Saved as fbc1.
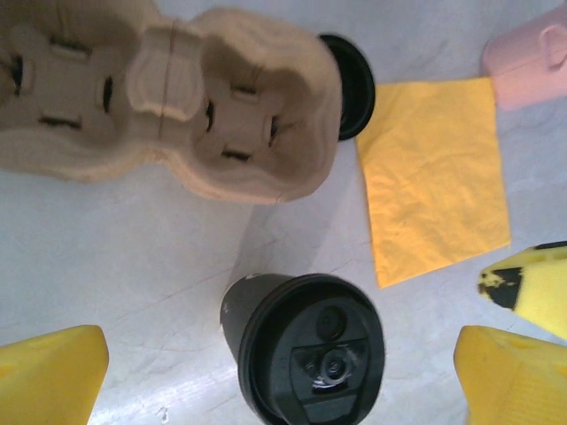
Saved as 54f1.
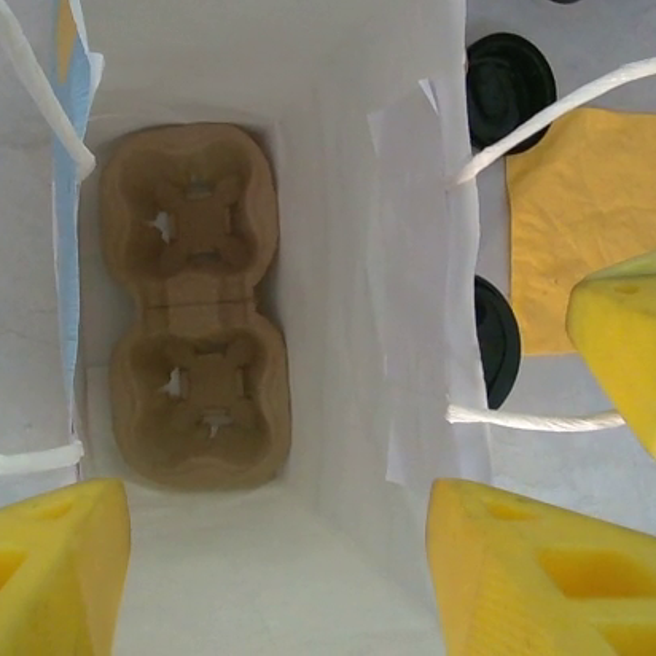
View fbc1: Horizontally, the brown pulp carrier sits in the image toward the left.
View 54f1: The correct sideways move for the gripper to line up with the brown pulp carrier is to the left.
